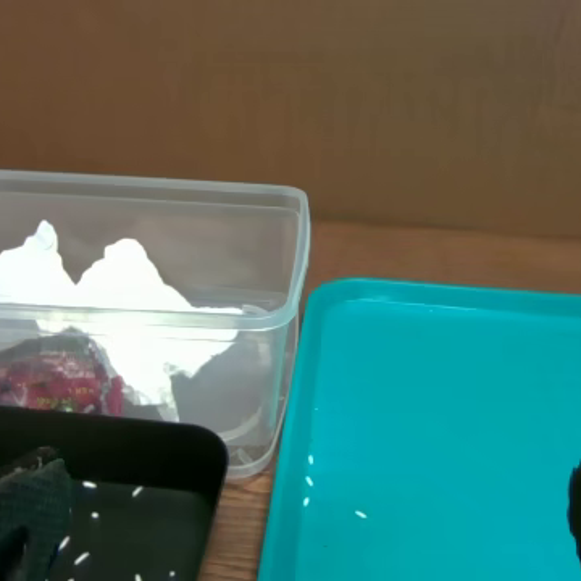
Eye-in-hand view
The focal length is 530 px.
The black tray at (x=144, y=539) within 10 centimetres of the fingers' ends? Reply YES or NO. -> NO
